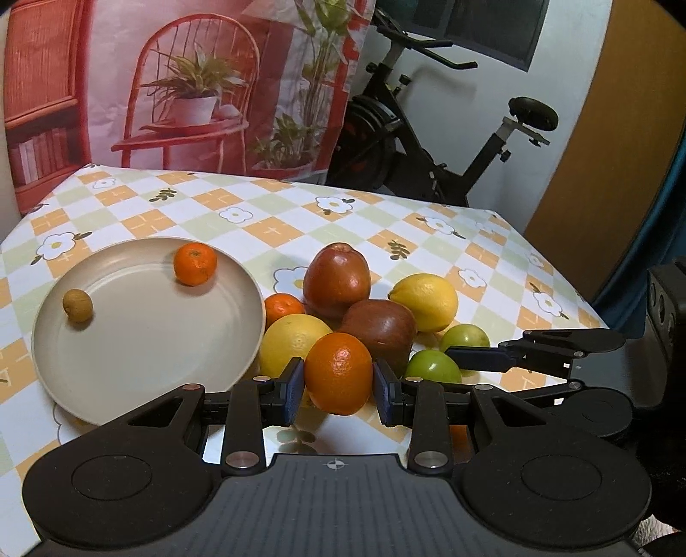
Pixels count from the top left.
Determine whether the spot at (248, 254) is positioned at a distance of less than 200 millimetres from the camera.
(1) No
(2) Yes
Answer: 1
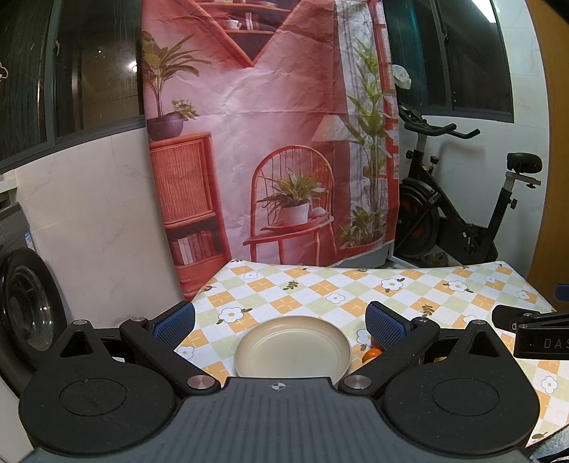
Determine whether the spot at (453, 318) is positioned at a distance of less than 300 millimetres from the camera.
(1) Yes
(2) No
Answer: 2
